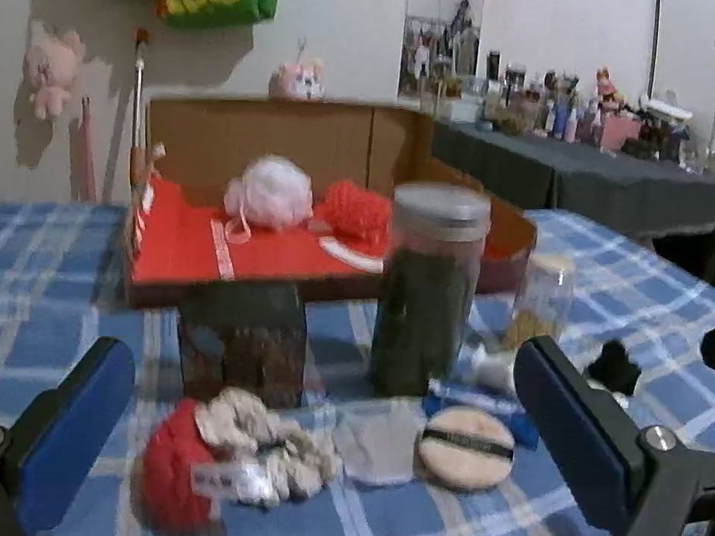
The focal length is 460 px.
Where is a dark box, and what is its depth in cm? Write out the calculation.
Pixel: (243, 341)
Edge pixels: (178, 343), (306, 345)
Apparent span = √((306 - 178)² + (345 - 343)²) = 128 px
Actual span ≈ 6.8 cm
Distance = focal length × actual span / apparent span = 460 × 6.8 / 128 = 24.4 cm
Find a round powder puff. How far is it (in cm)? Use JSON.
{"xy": [465, 448], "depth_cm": 21.4}
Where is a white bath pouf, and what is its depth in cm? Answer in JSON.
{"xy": [268, 192], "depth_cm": 49.6}
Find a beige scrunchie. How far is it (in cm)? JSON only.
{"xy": [270, 443], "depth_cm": 20.9}
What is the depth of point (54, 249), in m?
0.415
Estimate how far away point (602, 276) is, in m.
0.465
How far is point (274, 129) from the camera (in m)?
0.565
